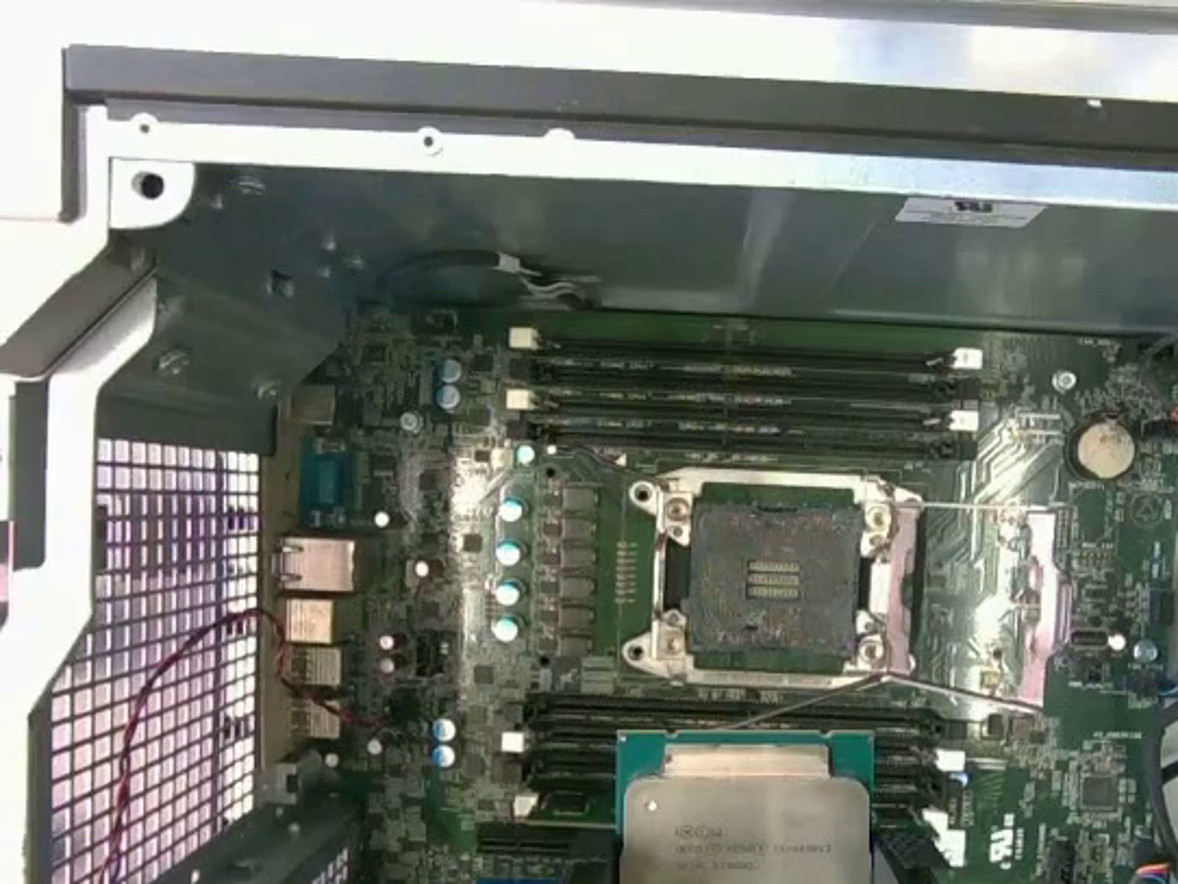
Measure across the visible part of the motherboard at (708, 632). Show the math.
Physical span ≈ 30.3 cm
Opposite edges: (287, 627), (1165, 639)
Apparent span = √((1165 − 287)² + (639 − 627)²) = 878 px
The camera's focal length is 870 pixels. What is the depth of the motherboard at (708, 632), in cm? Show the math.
Depth = focal length × physical span ÷ apparent span = 870 × 30.3 ÷ 878 = 30.0 cm
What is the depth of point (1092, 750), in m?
0.31
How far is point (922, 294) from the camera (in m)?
0.27
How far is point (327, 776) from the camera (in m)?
0.30
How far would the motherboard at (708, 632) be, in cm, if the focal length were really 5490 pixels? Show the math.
Depth = focal length × physical span ÷ apparent span = 5490 × 30.3 ÷ 878 = 189.5 cm
